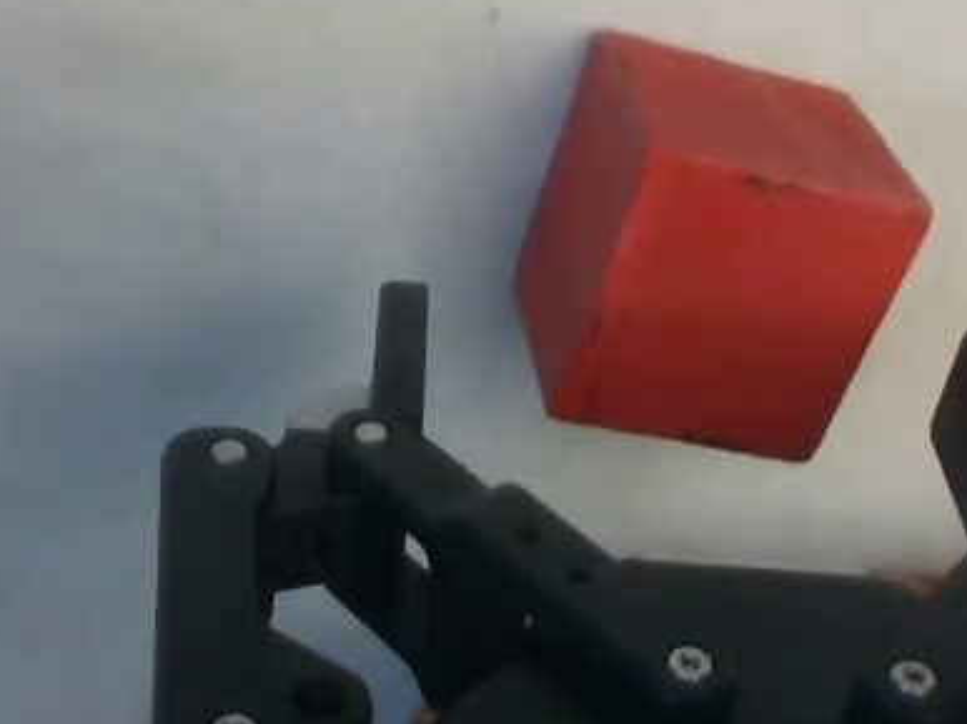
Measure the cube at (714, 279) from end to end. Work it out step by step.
True span ≈ 6.5 cm
Opposite edges: (672, 437), (770, 74)
Apparent span = sqrt((770 - 672)^2 + (437 - 74)^2) = 376 px
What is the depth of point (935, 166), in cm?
28.5
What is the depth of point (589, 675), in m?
0.14
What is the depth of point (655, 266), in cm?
23.2
